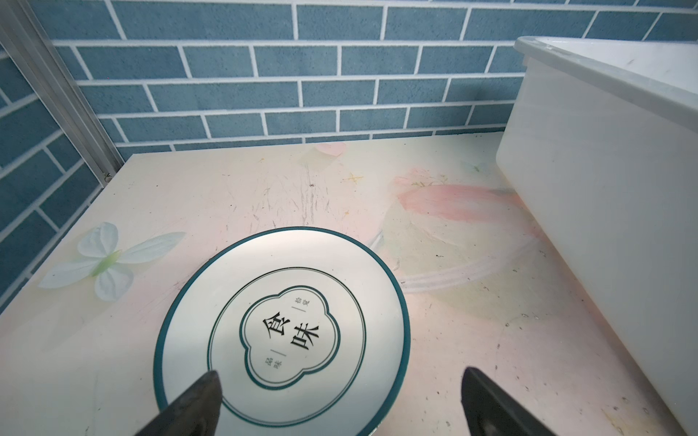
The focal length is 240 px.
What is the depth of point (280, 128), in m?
0.416
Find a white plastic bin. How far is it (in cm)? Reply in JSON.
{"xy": [597, 155], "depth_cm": 19.5}
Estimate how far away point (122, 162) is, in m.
0.398
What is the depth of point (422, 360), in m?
0.183
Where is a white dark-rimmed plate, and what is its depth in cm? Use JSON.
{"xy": [289, 314], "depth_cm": 20.1}
